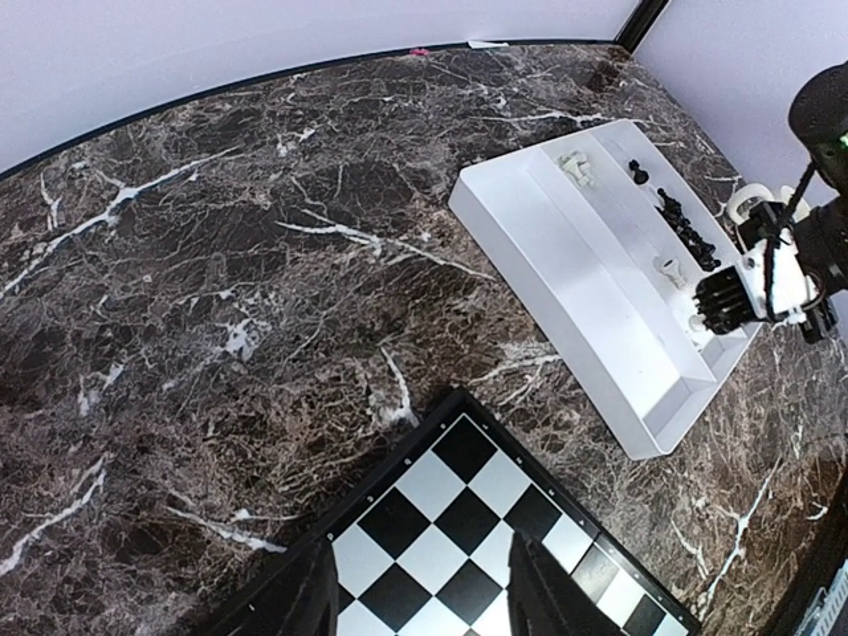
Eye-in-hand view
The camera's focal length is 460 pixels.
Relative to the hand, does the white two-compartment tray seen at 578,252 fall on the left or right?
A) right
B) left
A)
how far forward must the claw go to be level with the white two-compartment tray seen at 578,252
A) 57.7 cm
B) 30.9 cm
B)
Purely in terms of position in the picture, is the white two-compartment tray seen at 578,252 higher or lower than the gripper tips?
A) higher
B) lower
A)
